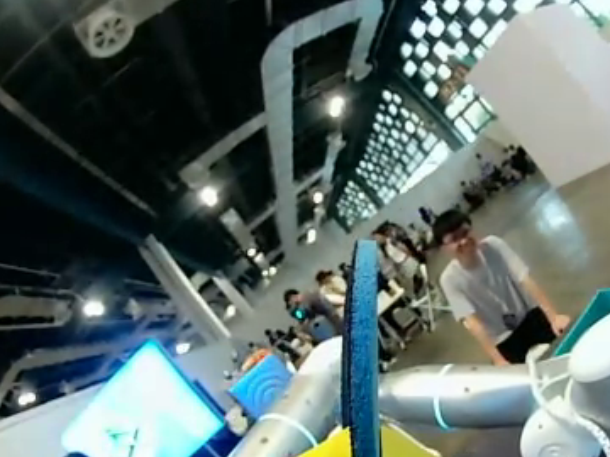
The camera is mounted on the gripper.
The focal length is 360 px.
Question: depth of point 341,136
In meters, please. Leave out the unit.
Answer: 7.79

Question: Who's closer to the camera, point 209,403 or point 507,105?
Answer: point 209,403

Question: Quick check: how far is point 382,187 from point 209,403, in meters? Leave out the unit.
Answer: 6.59

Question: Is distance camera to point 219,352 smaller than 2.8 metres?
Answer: no

